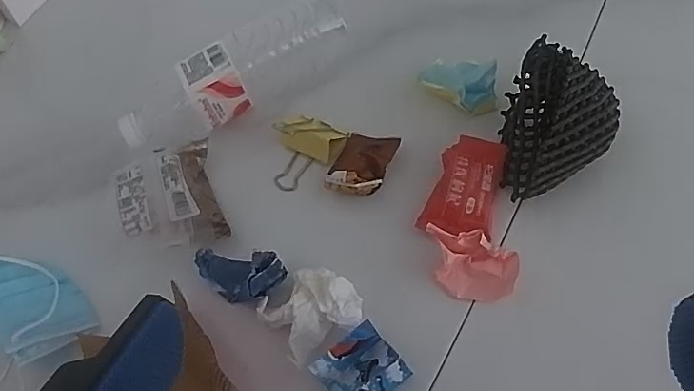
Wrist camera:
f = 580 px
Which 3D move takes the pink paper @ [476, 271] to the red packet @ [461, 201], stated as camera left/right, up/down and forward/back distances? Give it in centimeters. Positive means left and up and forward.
1.0, 4.8, 1.9
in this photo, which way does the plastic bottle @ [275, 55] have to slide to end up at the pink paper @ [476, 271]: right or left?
right
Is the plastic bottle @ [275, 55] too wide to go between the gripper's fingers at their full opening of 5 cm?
Yes
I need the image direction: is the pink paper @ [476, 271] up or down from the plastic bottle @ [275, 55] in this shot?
down
